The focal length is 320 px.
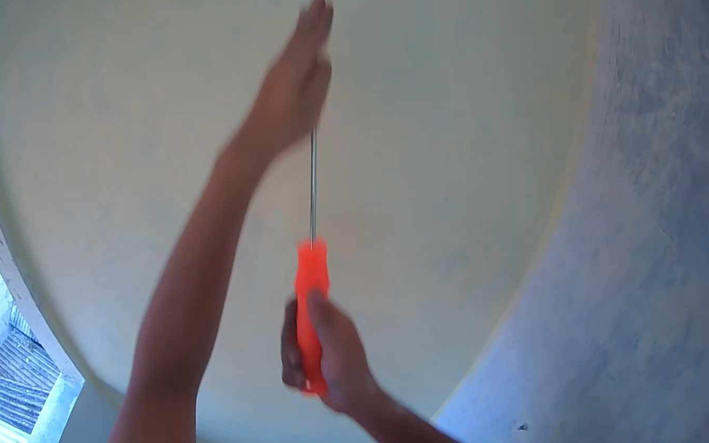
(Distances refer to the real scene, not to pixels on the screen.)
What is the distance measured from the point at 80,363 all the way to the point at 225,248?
0.973 meters

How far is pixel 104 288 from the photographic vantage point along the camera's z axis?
0.531 metres

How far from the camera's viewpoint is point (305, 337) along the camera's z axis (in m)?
0.293

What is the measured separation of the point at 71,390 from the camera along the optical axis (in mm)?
658

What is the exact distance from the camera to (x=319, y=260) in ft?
0.985

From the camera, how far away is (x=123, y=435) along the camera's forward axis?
0.183 metres

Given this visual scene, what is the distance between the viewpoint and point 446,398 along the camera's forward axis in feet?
2.763

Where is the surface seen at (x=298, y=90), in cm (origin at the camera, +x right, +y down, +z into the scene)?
(-4.7, -11.5, 26.3)

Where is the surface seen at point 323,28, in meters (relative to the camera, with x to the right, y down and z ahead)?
(-0.024, -0.190, 0.275)

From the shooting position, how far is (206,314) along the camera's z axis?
26.9cm

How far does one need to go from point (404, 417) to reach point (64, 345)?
1.058 m

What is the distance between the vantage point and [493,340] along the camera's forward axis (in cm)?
69.0

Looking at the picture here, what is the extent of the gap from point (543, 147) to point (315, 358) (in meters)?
0.528

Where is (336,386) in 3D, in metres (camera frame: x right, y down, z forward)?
(-0.012, 0.154, 0.274)

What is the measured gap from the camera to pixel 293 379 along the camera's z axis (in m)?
0.288
